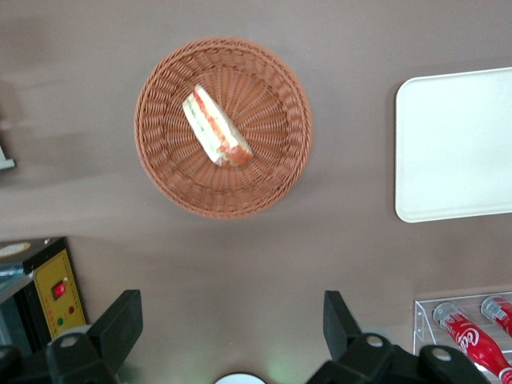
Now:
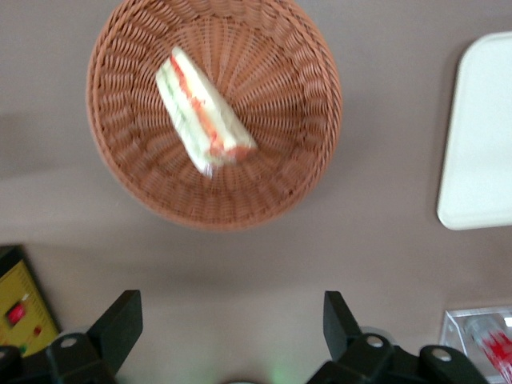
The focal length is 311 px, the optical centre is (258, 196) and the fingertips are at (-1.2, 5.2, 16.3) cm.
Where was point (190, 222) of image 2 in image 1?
[202, 210]
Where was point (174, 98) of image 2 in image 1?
[195, 117]
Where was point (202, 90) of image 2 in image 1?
[215, 111]
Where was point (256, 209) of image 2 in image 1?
[252, 201]
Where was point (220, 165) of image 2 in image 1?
[226, 159]
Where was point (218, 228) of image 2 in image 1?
[223, 215]
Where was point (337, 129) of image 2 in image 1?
[309, 139]
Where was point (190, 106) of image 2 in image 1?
[206, 121]
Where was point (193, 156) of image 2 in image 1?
[208, 152]
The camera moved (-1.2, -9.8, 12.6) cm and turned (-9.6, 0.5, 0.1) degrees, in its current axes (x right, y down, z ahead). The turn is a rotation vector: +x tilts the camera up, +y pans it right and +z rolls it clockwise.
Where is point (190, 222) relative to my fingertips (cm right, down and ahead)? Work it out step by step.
Match in image 1: (202, 210)
Lens distortion: small
Corrected for the turn = (202, 210) rotated by (9.6, -0.5, -0.1) degrees = (199, 158)
Shift in y = 158 - 222 = -64 px
Pixels from centre = 158 - 196 = -38 px
Depth = (focal length * move down - pixels from centre * move ahead) / shift = (311 * (-9.8) - (-38) * 12.6) / (-64) = (-3047.8 - (-478.8)) / (-64) = -2569 / (-64) = 40.1 cm
Right of the camera = (x - centre x) * depth / focal length = (190 - 258) * 40.1 / 311 = -8.8 cm
Down from the camera = (y - centre y) * depth / focal length = (222 - 196) * 40.1 / 311 = 3.4 cm
From the fingertips = (right, down, depth) - fingertips = (-8.8, 3.4, 40.1) - (-1.2, 5.2, 16.3) = (-7.6, -1.8, 23.8) cm
If I closed now, would that point be between the fingertips? no
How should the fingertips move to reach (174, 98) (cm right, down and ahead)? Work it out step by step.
Match in image 1: (195, 117)
Lens distortion: small
Corrected for the turn = (195, 117) rotated by (9.6, -0.5, -0.1) degrees = (188, 58)
Shift in y = 58 - 98 = -40 px
Pixels from centre = 58 - 196 = -138 px
Depth = (focal length * move down - pixels from centre * move ahead) / shift = (311 * (-9.8) - (-138) * 12.6) / (-40) = (-3047.8 - (-1738.8)) / (-40) = -1309 / (-40) = 32.7 cm
Right of the camera = (x - centre x) * depth / focal length = (174 - 258) * 32.7 / 311 = -8.8 cm
Down from the camera = (y - centre y) * depth / focal length = (98 - 196) * 32.7 / 311 = -10.3 cm
From the fingertips = (right, down, depth) - fingertips = (-8.8, -10.3, 32.7) - (-1.2, 5.2, 16.3) = (-7.6, -15.5, 16.4) cm
If I closed now, would that point be between the fingertips? no
